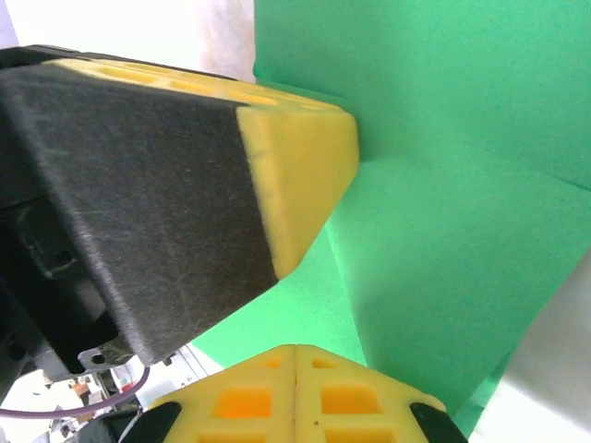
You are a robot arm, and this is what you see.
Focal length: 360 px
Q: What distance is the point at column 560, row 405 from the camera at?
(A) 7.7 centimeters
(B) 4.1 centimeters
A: (A)
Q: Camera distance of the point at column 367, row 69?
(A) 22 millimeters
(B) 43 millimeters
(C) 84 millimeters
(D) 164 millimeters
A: (C)
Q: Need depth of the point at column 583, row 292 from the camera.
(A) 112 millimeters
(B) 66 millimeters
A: (B)
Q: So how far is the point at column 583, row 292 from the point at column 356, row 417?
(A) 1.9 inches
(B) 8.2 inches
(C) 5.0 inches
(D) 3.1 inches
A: (A)
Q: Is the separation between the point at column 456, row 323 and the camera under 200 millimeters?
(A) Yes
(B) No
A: (A)
